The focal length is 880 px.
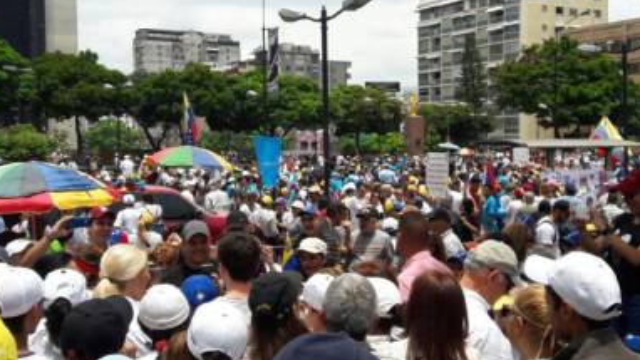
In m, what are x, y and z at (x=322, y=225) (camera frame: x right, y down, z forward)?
(0.04, 0.59, 11.60)

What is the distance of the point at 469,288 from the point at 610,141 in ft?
61.8

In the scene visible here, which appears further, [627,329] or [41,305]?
[627,329]

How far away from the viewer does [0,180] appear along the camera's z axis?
365 inches

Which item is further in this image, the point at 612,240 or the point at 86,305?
the point at 612,240

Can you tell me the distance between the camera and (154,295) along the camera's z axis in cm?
459

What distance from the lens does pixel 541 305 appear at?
3.89 metres

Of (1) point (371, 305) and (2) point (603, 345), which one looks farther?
(1) point (371, 305)

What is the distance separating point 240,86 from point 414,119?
1732 centimetres

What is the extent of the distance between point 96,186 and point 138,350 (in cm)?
519

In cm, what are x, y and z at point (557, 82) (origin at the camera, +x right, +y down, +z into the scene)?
(1702, -698, 6223)

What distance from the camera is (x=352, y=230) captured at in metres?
13.6

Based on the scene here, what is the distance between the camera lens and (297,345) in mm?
2059

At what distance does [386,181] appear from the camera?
2390cm

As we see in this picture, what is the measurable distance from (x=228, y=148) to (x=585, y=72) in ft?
88.8

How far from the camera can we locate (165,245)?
9.34 m

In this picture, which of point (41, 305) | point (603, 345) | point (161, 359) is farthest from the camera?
point (41, 305)

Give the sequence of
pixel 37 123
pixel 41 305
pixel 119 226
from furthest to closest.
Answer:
pixel 37 123 → pixel 119 226 → pixel 41 305

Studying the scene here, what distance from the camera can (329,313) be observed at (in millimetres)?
4021

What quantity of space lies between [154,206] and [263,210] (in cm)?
176

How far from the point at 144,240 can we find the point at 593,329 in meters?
9.13

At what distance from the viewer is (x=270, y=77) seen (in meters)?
25.2

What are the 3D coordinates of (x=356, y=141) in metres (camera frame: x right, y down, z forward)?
(3.12, -3.31, 75.64)
